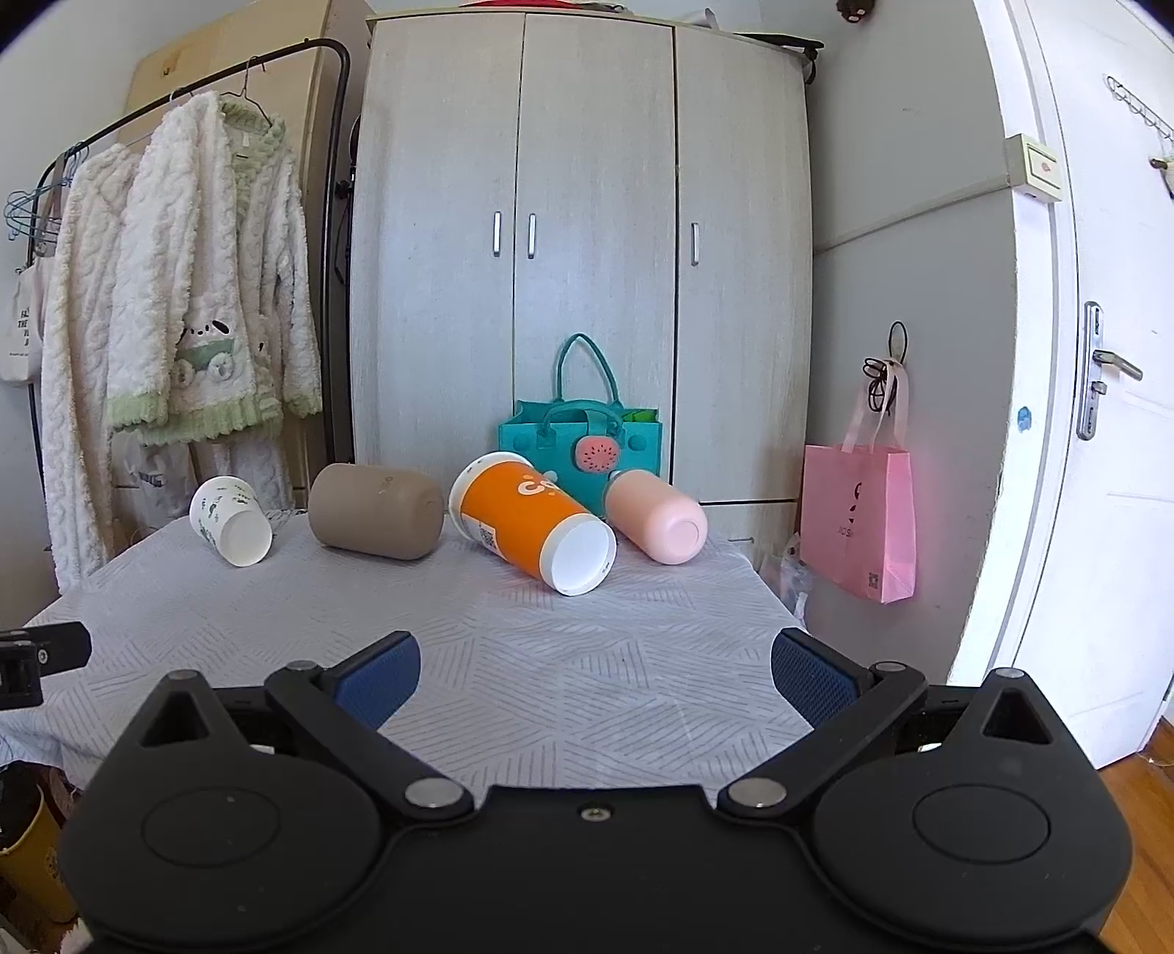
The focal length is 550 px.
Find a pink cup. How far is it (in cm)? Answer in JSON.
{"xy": [657, 516], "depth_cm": 44.2}
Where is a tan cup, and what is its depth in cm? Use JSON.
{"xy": [376, 512], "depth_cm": 41.3}
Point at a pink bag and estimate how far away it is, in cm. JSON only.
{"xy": [859, 522], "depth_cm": 91.6}
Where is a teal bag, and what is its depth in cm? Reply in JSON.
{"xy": [580, 434], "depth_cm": 96.7}
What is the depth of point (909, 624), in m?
0.849
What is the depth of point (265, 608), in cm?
33.9
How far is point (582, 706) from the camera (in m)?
0.269
